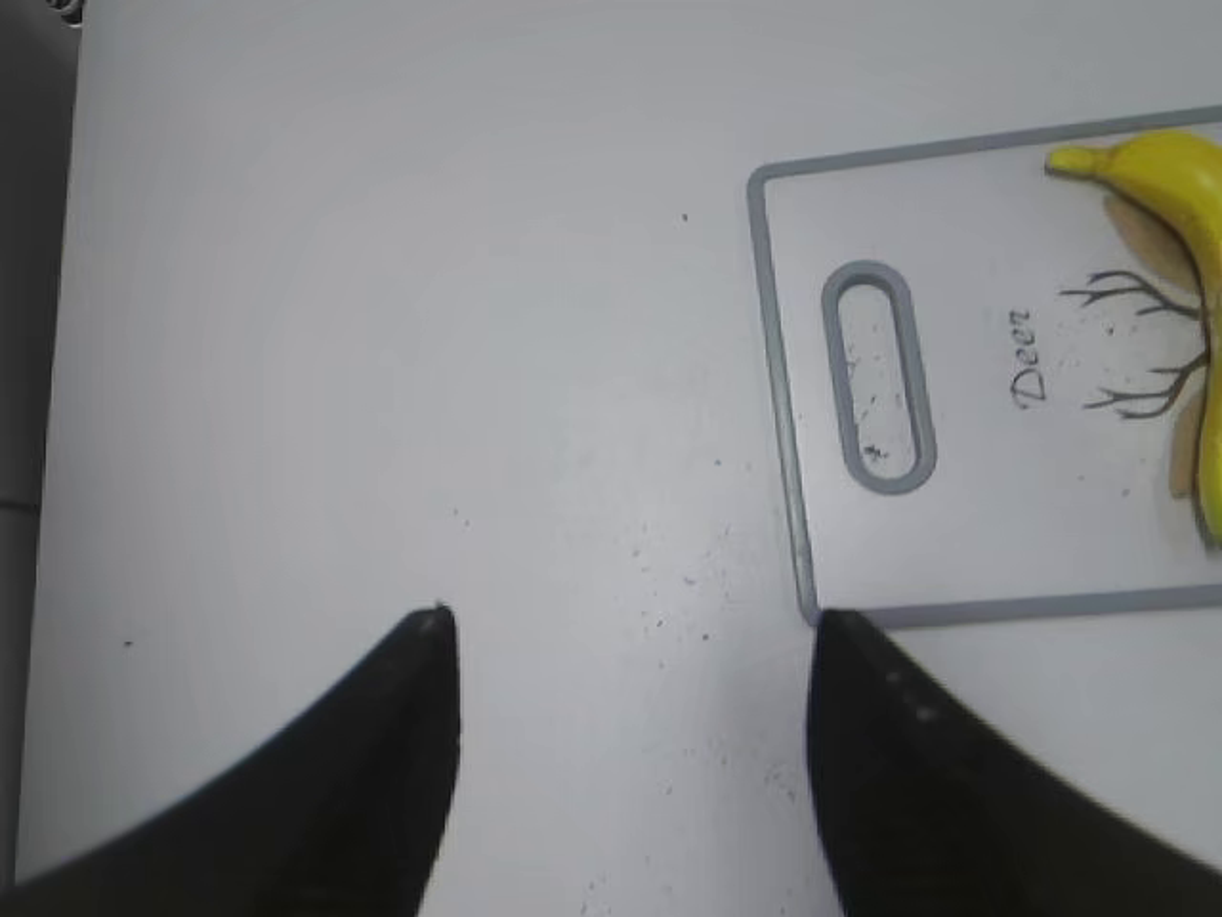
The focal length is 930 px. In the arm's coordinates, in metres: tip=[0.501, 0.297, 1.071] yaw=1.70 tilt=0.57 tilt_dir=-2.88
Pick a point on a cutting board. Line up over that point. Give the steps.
Cutting board: pixel (969, 482)
Going straight down, the gripper lands at: (679, 640)
Error right in the picture ≈ 0.127 m
Error up in the picture ≈ 0.071 m
Picture right, in the arm's axes = (cos(yaw), sin(yaw)) = (cos(1.70), sin(1.70)) = (-0.129, 0.992)
Picture up, in the arm's axes = (-sin(yaw), cos(yaw)) = (-0.992, -0.129)
Move = error right · picture right + error up · picture up = 0.127 · (-0.129, 0.992) + 0.071 · (-0.992, -0.129) = (-0.087, 0.117) m
Target = tip + move = (0.501, 0.297) + (-0.087, 0.117) = (0.414, 0.414) m
Length of the move = √((-0.087)² + 0.117²) = 0.146 m
Lined up already (within 0.02 m)? 0.146 ≥ 0.02, so no
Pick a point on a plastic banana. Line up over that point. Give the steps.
Plastic banana: pixel (1169, 170)
Going straight down, the gripper lands at: (679, 640)
Error right in the picture ≈ 0.210 m
Error up in the picture ≈ 0.202 m
Picture right, in the arm's axes = (cos(yaw), sin(yaw)) = (cos(1.70), sin(1.70)) = (-0.129, 0.992)
Picture up, in the arm's axes = (-sin(yaw), cos(yaw)) = (-0.992, -0.129)
Move = error right · picture right + error up · picture up = 0.210 · (-0.129, 0.992) + 0.202 · (-0.992, -0.129) = (-0.227, 0.182) m
Target = tip + move = (0.501, 0.297) + (-0.227, 0.182) = (0.274, 0.479) m
Length of the move = √((-0.227)² + 0.182²) = 0.291 m
Lined up already (within 0.02 m)? 0.291 ≥ 0.02, so no
